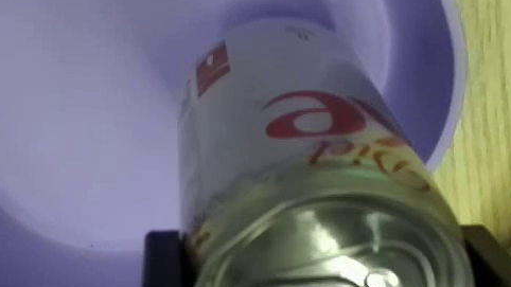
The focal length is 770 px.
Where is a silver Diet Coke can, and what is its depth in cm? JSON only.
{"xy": [334, 279], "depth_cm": 14.3}
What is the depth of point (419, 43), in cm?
23.4
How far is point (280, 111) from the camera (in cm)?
17.1
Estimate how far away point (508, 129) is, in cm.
26.3
